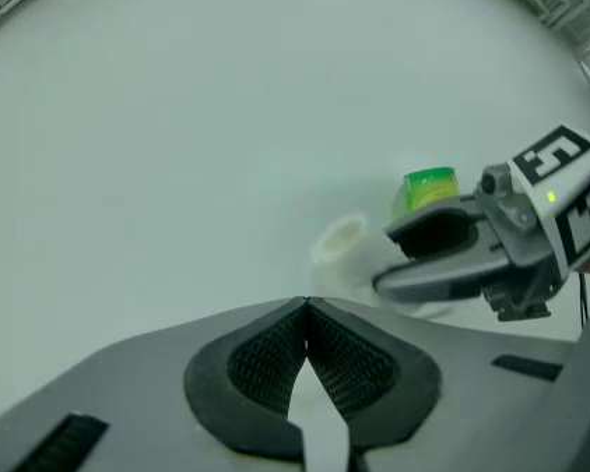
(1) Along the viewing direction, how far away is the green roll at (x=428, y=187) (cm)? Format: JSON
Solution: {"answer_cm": 29.4}
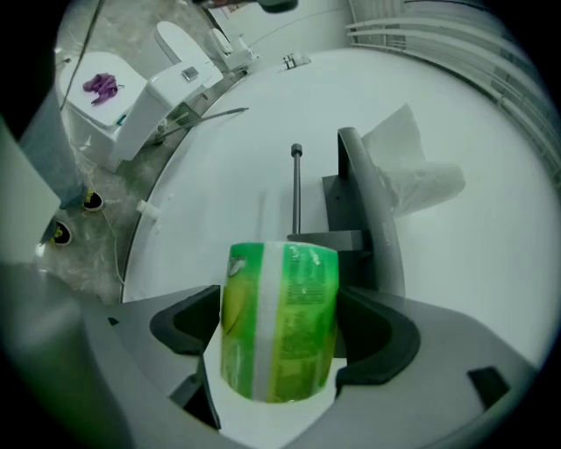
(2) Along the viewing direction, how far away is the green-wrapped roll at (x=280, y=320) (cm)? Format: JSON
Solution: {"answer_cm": 6.9}
